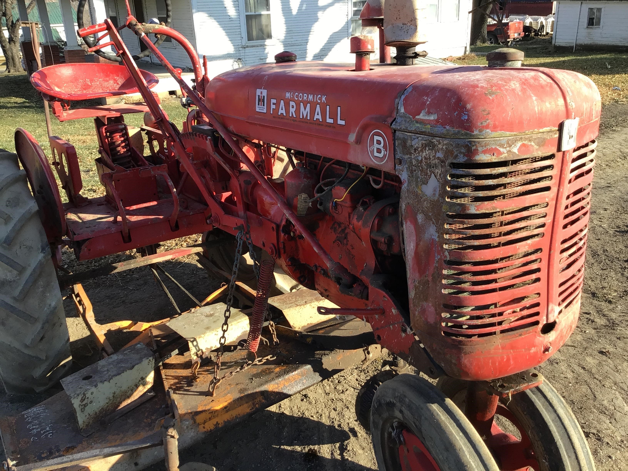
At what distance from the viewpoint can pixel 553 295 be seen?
1.92 m

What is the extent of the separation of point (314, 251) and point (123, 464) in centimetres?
128

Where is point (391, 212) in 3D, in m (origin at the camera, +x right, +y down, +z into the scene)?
(0.30, -0.09, 2.15)

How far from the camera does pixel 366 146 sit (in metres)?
2.05

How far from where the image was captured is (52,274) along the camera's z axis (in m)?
3.14

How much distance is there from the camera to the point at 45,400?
2807 mm

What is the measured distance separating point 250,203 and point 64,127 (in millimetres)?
9334

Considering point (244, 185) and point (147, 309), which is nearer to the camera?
point (244, 185)

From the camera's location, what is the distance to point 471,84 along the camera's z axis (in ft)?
5.58

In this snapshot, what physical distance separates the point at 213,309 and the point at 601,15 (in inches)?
972

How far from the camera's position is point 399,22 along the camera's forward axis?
231cm

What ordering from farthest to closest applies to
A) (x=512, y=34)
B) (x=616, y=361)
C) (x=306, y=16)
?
(x=512, y=34) > (x=306, y=16) > (x=616, y=361)

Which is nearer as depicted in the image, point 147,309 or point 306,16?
point 147,309

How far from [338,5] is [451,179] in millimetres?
15356

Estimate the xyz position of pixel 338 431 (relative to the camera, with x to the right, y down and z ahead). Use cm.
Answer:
(13, 107, 302)

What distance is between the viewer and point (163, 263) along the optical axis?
17.1ft

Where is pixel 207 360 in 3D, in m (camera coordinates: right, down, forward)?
(-0.57, 0.67, 2.95)

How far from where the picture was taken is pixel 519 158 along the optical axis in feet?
5.53

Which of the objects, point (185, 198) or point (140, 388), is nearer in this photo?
point (140, 388)

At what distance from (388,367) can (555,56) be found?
2040 cm

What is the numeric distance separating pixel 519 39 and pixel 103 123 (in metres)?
27.2

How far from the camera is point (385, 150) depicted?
196 centimetres

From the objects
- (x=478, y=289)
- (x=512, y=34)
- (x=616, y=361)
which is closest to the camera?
(x=478, y=289)
